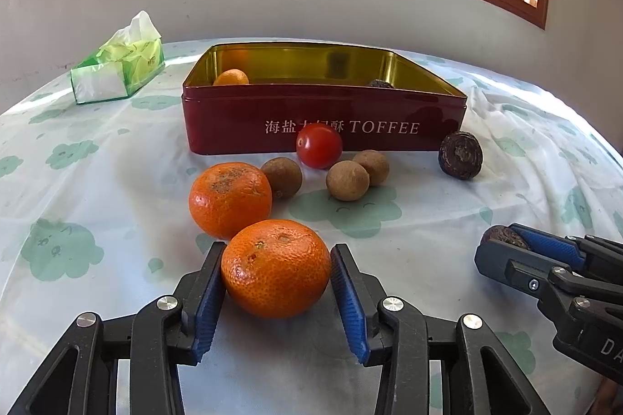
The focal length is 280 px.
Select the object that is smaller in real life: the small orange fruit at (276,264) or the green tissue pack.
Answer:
the small orange fruit
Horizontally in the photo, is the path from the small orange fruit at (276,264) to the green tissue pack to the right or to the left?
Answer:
left
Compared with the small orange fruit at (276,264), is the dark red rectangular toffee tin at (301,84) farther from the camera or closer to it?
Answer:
farther
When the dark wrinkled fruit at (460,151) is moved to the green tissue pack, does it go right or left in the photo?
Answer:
left
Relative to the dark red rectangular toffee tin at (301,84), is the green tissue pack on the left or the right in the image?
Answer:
left
